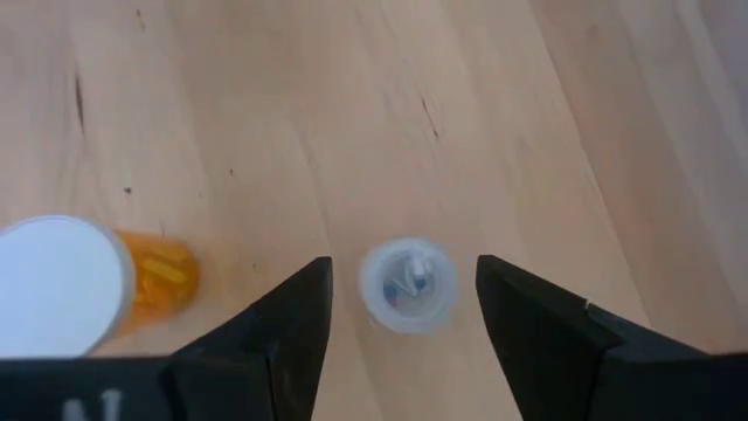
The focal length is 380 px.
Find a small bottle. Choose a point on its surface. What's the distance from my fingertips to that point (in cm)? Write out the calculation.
Where the fingertips would meet: at (409, 276), depth ≈ 10.9 cm
Small bottle: at (409, 273), depth ≈ 12.3 cm
Ahead = object depth − fingertip depth = 12.3 − 10.9 = 1.4 cm
Right of the fingertips ≈ 0.1 cm
Down from the fingertips ≈ 0.1 cm
Straight-line distance = √(ahead² + right² + down²) = √(1.4² + 0.1² + 0.1²) = 1.4 cm
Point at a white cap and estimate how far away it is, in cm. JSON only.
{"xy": [66, 261], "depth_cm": 11.1}
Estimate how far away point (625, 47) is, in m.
0.202
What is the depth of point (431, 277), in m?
0.123
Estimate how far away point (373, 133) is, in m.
0.189
